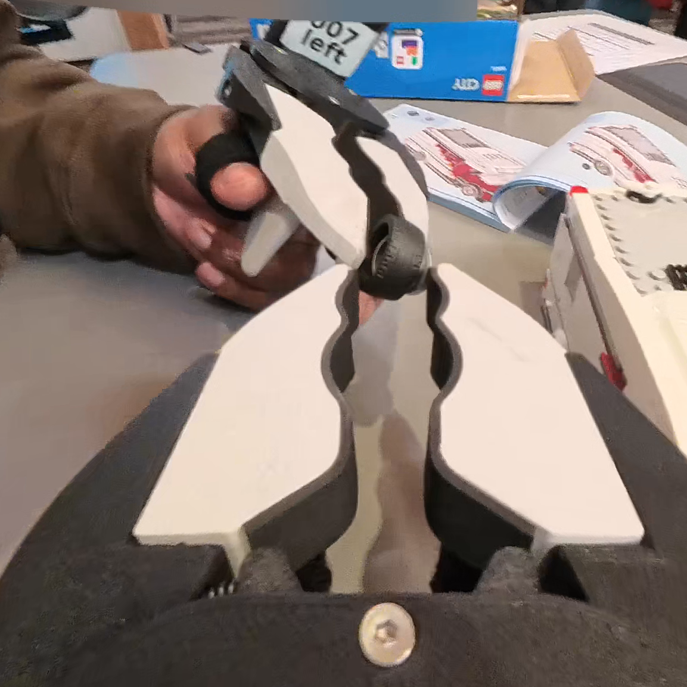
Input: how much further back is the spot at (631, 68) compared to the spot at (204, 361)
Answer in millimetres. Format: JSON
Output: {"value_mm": 415}
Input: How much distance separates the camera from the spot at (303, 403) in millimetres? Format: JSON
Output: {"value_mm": 85}
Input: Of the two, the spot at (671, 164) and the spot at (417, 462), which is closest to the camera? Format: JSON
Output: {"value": "spot at (417, 462)"}
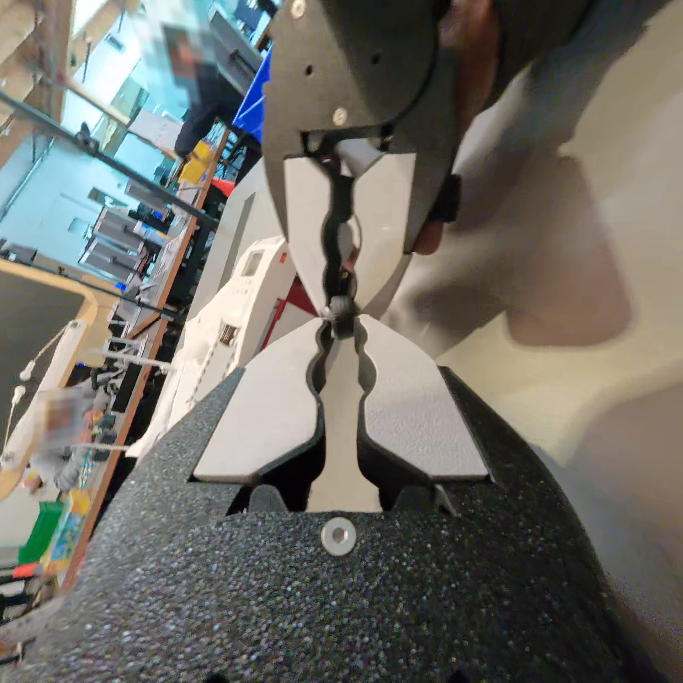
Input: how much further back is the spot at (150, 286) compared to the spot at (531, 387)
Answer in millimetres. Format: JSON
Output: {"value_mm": 1684}
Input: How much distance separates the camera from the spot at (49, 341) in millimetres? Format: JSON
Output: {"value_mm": 429}
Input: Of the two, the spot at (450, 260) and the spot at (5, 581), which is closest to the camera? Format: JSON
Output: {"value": "spot at (450, 260)"}
